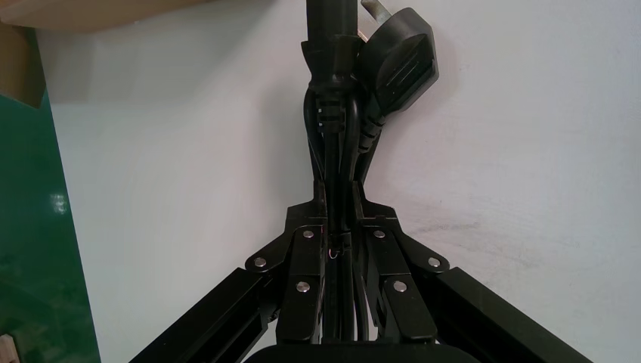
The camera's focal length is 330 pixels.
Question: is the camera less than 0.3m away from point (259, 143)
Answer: yes

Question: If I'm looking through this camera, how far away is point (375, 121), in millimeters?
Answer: approximately 145mm

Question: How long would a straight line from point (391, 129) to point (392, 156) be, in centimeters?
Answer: approximately 1.4cm

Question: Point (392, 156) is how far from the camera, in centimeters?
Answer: approximately 17.5cm

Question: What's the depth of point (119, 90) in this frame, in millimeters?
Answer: approximately 244mm

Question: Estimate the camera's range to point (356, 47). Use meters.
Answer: approximately 0.135m

